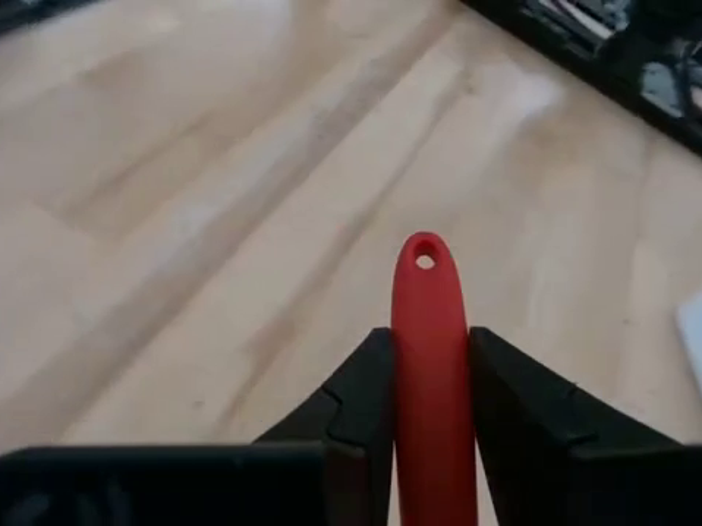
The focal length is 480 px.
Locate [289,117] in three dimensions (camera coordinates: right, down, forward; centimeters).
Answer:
(-4.0, -9.5, 31.7)

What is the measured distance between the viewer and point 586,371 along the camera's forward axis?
0.907ft

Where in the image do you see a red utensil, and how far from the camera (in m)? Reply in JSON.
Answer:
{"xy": [422, 337], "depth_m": 0.099}

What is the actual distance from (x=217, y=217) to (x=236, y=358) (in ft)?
0.260

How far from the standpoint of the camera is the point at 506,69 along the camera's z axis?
1.509 feet

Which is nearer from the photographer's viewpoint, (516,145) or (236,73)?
(236,73)

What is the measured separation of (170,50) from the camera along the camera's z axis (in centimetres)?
31.6

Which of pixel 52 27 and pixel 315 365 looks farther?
pixel 52 27

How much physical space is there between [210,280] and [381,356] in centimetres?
16.3

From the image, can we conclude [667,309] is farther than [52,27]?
Yes

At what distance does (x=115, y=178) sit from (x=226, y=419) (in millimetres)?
137

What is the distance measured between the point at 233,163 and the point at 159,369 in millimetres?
128

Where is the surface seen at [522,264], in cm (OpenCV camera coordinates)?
(11.5, 0.1, 31.0)

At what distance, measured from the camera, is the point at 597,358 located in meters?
0.286

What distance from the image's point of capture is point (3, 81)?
0.261 m

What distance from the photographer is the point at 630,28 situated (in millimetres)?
471

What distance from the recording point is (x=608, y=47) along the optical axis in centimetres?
49.3

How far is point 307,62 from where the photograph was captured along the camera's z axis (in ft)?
1.171
